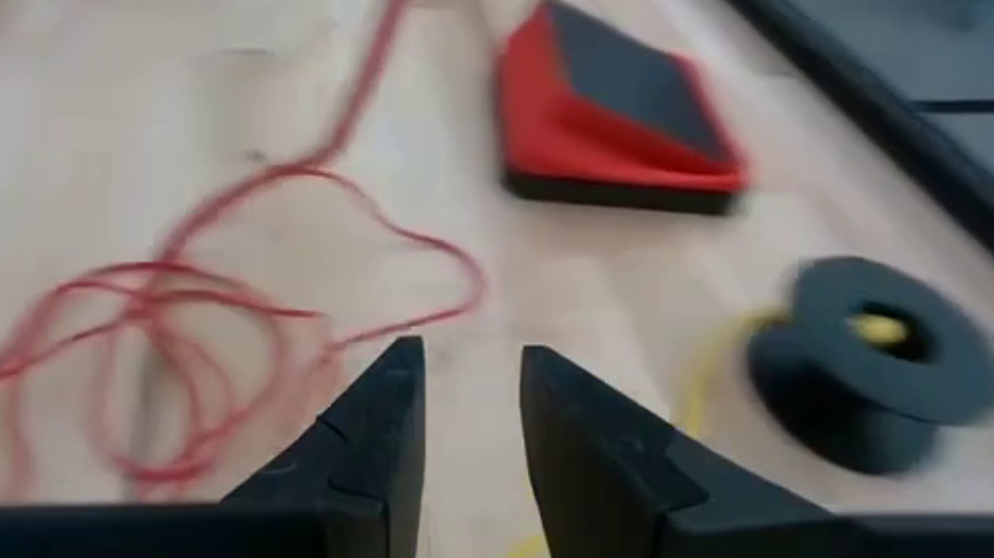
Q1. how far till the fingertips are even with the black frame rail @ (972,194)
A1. approx. 19.5cm

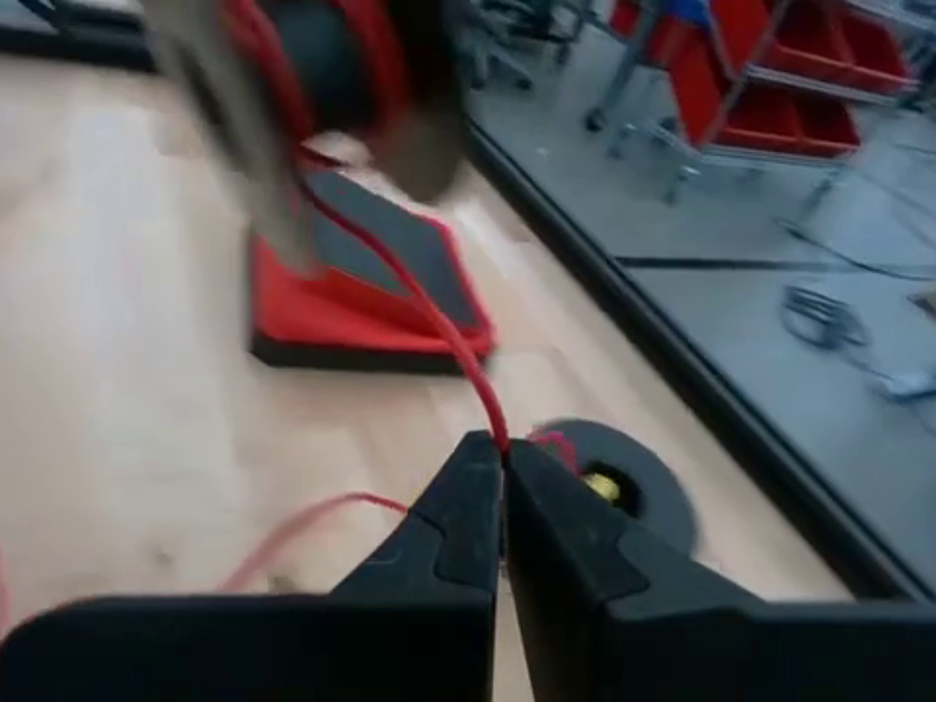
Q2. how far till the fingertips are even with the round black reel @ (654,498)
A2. approx. 9.6cm

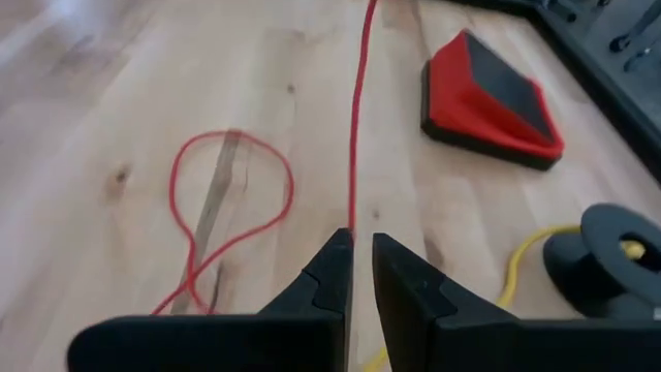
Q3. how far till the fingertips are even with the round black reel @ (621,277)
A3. approx. 4.8cm

